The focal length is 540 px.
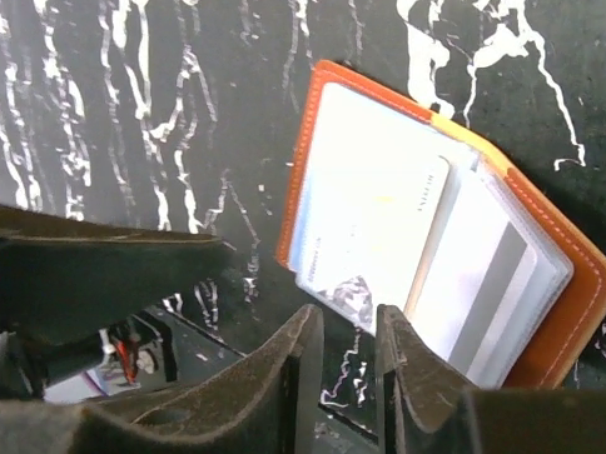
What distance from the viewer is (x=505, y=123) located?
180 mm

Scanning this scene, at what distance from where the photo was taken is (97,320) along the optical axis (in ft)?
0.696

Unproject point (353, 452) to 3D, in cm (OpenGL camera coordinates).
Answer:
(2.8, -12.4, -29.2)

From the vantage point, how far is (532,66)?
0.168 m

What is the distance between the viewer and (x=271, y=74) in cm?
25.9

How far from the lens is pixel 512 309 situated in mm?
148

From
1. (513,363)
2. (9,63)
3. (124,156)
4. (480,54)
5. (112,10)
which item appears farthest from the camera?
(9,63)

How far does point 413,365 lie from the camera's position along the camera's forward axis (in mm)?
93

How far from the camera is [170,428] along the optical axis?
0.222ft

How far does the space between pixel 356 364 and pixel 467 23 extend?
0.166 meters

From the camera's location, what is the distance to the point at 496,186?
0.552 ft

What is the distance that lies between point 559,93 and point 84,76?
12.97 inches

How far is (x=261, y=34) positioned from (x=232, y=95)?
0.039 metres

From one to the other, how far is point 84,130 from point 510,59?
33.3 centimetres

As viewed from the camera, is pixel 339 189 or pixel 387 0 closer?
pixel 387 0

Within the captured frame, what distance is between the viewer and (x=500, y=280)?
0.156 m

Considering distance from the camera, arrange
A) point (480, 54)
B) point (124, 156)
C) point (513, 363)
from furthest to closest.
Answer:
point (124, 156)
point (480, 54)
point (513, 363)

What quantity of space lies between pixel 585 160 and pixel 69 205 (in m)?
0.423

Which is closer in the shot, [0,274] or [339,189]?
[0,274]

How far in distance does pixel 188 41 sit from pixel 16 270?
163 mm

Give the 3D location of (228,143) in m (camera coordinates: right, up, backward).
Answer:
(-0.038, 0.044, -0.297)

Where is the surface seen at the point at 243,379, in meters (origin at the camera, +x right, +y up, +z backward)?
(-0.010, -0.026, -0.092)

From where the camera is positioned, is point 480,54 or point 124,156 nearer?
point 480,54
